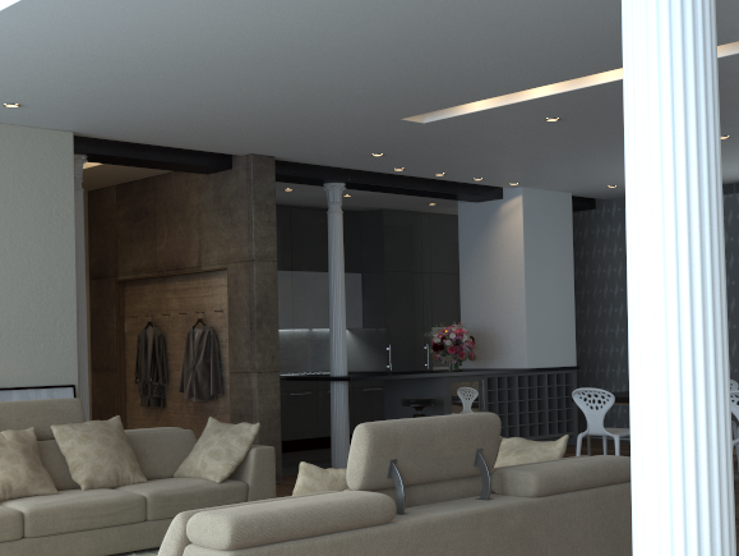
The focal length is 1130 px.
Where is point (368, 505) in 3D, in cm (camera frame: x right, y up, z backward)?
(0, -81, -399)

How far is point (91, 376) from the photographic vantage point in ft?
40.2

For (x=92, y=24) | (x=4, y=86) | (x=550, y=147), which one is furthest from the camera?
(x=550, y=147)

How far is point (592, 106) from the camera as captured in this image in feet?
28.3

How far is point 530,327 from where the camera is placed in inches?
508

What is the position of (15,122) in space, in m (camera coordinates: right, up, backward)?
(-2.68, 1.18, -8.62)

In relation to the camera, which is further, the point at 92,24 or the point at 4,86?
the point at 4,86

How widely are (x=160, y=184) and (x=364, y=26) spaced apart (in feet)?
17.9

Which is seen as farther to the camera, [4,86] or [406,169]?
[406,169]

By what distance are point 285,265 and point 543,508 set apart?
9.50 meters

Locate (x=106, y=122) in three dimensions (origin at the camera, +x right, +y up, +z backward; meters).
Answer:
(-2.02, 1.19, -8.71)

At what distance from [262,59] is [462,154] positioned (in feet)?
12.9

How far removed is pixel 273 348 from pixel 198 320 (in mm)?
1002

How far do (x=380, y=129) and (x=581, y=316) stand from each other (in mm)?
6066

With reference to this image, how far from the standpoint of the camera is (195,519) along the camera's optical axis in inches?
147

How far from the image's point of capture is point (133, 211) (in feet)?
38.4

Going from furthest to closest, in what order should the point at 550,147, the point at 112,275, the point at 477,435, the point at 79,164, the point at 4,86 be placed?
the point at 112,275 > the point at 550,147 > the point at 79,164 > the point at 4,86 > the point at 477,435

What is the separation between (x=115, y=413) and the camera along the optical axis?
1189cm

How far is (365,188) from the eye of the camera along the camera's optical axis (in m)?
12.0

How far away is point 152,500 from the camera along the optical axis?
22.2ft

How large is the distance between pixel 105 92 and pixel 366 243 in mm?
7302

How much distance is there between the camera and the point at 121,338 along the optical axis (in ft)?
39.2

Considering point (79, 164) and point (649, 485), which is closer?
point (649, 485)
